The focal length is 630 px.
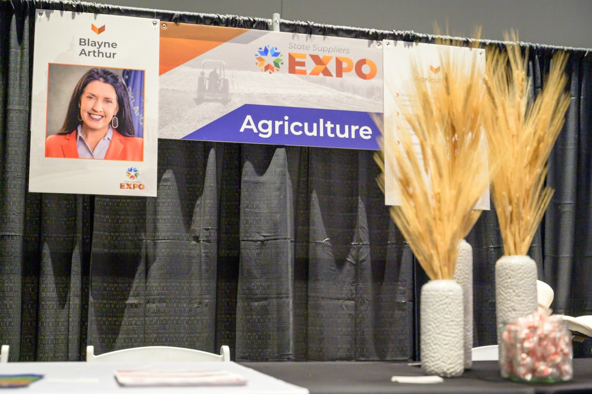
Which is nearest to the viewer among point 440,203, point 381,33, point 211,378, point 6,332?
point 211,378

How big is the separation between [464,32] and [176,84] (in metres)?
1.60

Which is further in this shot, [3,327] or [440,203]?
[3,327]

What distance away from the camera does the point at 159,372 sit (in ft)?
3.52

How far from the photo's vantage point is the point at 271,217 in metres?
2.95

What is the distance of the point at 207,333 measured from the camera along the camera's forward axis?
112 inches

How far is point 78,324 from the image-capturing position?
2.75 metres

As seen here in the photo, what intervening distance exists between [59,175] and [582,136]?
2.65m

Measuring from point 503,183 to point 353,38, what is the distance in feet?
6.85

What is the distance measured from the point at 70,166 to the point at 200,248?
0.67m

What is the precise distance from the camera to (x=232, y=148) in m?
3.04

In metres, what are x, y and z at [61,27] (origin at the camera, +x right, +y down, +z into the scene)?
(-1.03, -0.75, 2.79)

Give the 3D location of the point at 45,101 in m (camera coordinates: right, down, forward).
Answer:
(-1.09, -0.41, 2.75)

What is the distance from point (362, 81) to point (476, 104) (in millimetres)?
1902

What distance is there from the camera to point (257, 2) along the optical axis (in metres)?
3.20

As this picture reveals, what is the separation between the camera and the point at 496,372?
48.0 inches

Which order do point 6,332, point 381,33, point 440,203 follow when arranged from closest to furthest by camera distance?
point 440,203 < point 6,332 < point 381,33

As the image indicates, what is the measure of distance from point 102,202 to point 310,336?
1.14 m

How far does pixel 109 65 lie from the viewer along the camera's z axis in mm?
2834

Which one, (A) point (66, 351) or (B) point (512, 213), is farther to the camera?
(A) point (66, 351)

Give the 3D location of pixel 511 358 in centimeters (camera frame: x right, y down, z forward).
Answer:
(37, 28, 109)

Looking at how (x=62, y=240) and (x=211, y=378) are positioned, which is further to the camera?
(x=62, y=240)

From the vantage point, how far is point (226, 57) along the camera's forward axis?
2.93 metres
